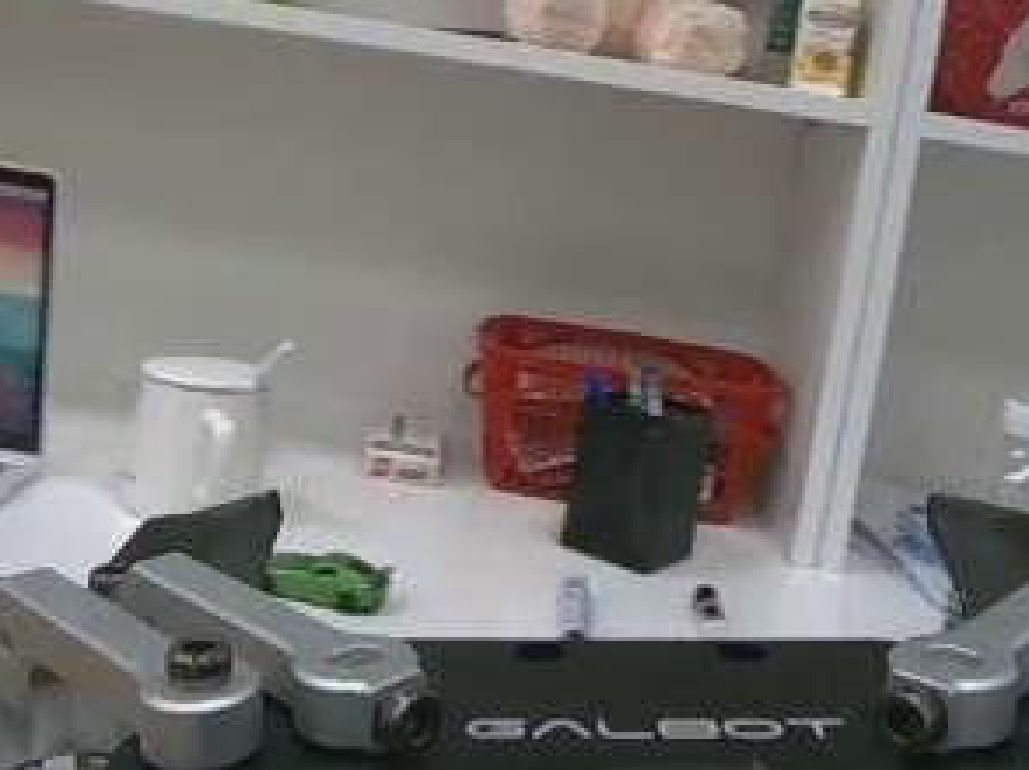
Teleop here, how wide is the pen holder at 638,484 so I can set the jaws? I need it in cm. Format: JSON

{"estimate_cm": 8.9}

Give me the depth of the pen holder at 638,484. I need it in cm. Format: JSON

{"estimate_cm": 91.7}

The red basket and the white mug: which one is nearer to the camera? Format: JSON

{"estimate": "white mug"}

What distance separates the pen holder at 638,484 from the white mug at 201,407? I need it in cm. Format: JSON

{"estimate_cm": 29.1}

